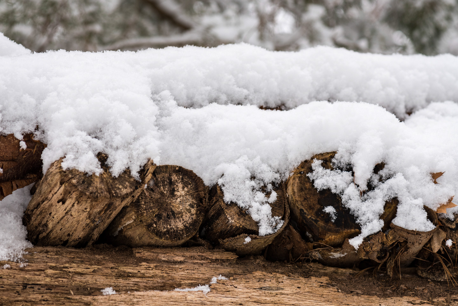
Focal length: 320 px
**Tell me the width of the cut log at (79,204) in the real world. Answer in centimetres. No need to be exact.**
16

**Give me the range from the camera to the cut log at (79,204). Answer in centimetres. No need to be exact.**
55

